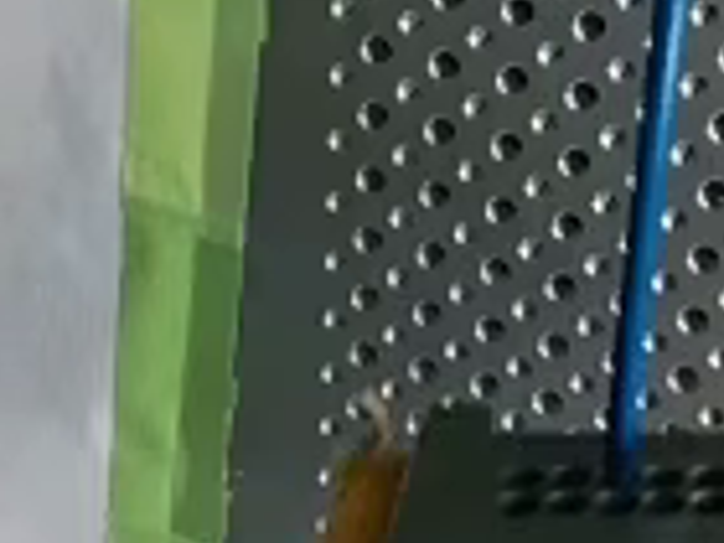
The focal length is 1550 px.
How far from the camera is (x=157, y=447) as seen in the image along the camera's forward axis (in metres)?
0.54

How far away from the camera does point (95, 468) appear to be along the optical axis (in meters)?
0.56

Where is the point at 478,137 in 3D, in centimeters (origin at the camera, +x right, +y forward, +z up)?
(3.2, 43.6, 3.8)

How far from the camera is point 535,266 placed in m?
0.45

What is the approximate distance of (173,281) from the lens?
19.83 inches

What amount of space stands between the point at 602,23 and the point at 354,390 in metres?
0.15

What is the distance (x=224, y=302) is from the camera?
500 millimetres

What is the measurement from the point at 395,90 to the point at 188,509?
0.18 metres

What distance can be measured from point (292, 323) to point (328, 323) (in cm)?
1.2

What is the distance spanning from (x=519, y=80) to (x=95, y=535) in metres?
0.24

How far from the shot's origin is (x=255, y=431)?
1.702 feet

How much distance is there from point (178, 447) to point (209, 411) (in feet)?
0.07

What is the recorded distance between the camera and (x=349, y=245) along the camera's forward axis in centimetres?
47.0

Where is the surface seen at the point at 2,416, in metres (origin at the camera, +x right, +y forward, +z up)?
(-0.121, 0.567, -0.050)

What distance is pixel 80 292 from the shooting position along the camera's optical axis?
52.5 cm

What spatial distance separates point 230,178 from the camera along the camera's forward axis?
477 mm

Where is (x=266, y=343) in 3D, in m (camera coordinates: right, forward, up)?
(-0.029, 0.500, -0.023)
